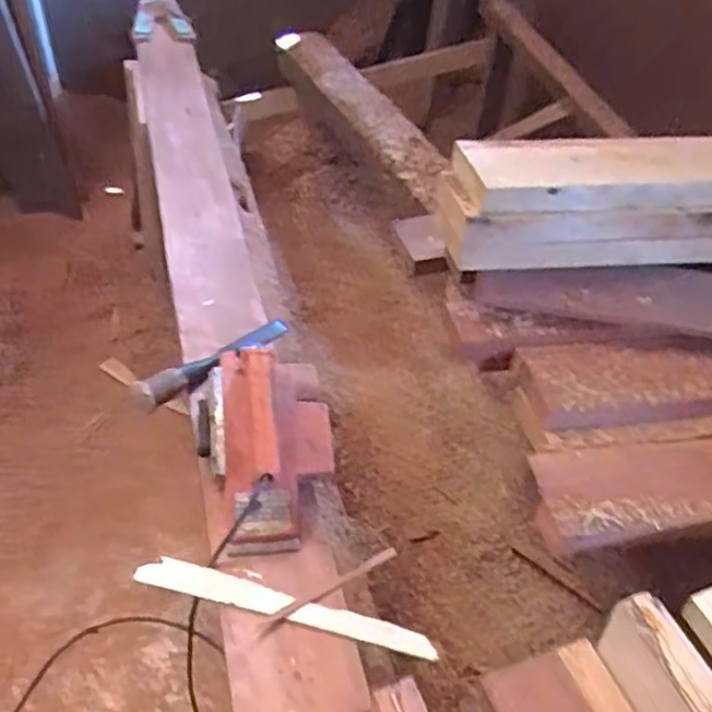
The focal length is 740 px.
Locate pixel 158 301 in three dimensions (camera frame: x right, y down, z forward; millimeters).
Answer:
(-543, -149, 2046)

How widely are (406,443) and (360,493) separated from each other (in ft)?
0.349

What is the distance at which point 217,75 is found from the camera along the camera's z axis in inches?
77.86

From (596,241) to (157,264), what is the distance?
1469 millimetres

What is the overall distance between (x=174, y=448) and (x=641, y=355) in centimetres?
117.8

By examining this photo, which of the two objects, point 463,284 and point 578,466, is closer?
point 578,466

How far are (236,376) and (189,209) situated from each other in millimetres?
700

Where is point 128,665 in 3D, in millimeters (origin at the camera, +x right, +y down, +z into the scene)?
(-427, 580, 1393)

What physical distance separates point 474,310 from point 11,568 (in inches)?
45.66

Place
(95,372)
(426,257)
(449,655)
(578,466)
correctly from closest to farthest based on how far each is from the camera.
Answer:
(578,466), (449,655), (426,257), (95,372)

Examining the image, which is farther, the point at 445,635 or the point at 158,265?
the point at 158,265

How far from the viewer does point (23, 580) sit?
1.521 m

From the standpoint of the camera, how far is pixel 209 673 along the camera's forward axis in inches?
56.85

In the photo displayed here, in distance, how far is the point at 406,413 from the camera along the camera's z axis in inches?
47.37

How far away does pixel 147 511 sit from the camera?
1.643m

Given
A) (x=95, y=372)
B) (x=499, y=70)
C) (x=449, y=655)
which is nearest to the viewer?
(x=449, y=655)

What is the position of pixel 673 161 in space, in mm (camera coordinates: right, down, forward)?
(378, -232, 886)

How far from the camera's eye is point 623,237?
888 mm

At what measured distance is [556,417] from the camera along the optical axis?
84.7cm

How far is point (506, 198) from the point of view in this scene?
831 mm

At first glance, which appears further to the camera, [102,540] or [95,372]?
[95,372]

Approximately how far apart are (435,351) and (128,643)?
0.810 m

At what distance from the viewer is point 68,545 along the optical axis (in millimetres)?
1578
